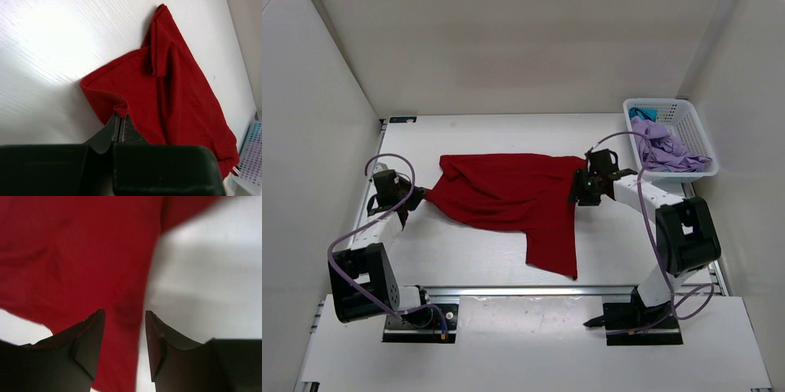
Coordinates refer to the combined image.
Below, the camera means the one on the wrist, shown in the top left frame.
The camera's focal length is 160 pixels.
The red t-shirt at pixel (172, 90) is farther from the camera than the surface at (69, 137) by 8.7 centimetres.
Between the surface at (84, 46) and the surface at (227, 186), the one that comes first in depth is the surface at (84, 46).
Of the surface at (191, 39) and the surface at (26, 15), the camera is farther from the surface at (191, 39).
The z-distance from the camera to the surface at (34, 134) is 18.2 centimetres.
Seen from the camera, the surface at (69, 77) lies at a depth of 19.6 centimetres.
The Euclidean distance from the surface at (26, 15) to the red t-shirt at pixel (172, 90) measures 23.8 centimetres.
